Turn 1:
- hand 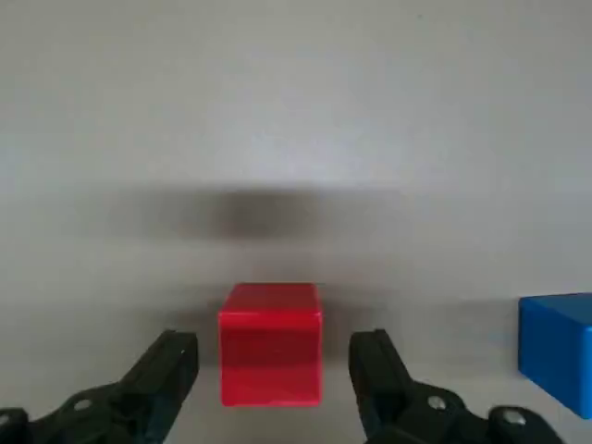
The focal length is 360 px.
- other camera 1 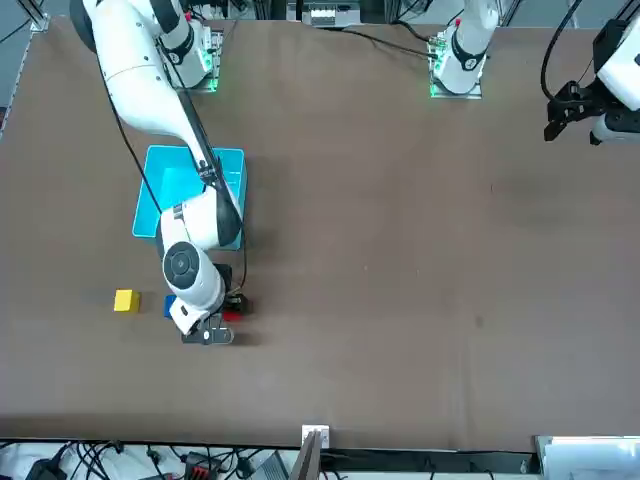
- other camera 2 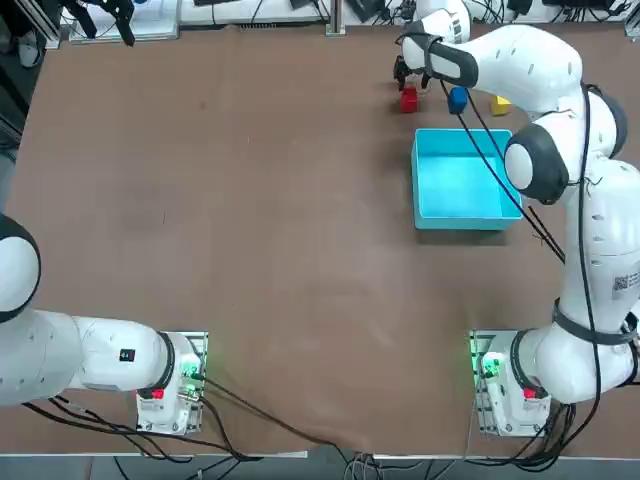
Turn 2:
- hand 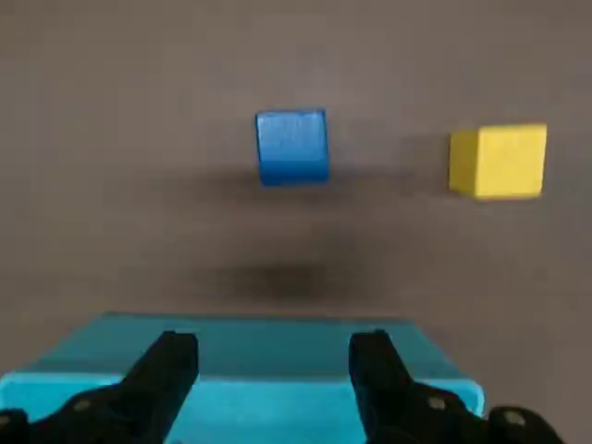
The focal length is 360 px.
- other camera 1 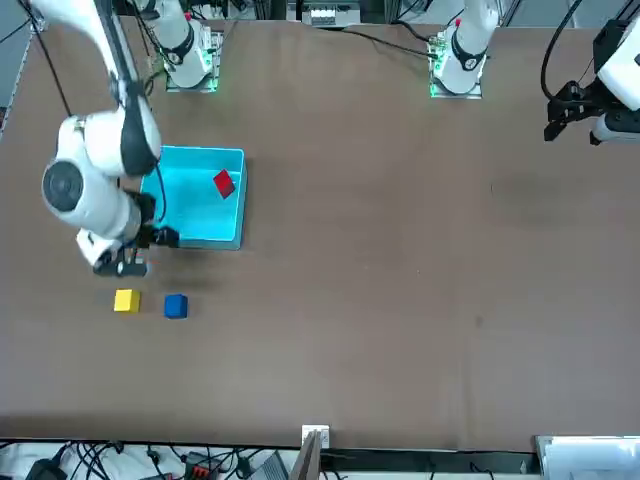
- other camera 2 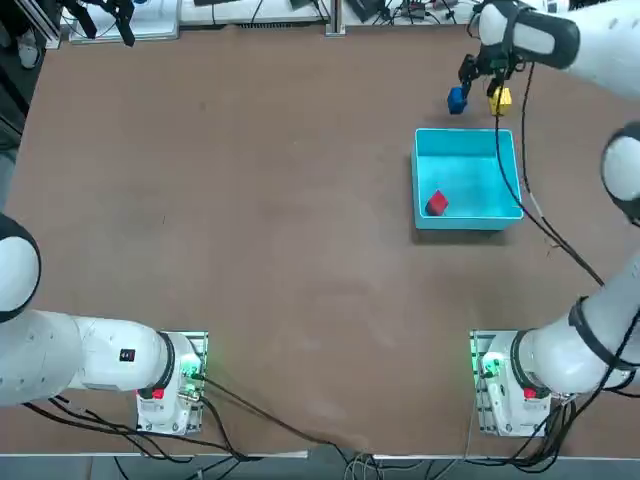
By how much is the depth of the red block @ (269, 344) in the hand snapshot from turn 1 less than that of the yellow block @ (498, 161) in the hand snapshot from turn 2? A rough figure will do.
8 centimeters
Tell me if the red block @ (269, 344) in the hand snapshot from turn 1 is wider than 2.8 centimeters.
yes
